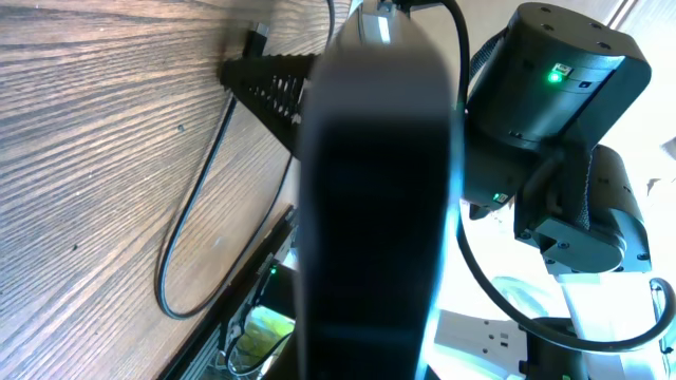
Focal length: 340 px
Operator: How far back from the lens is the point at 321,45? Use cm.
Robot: Approximately 40.7cm.
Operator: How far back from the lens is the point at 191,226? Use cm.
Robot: Approximately 27.5cm.
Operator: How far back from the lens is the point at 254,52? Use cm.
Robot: Approximately 25.1cm.
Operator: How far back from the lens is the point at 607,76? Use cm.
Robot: Approximately 16.8cm.
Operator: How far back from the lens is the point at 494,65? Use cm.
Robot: Approximately 18.7cm.
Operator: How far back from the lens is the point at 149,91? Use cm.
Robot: Approximately 17.3cm.
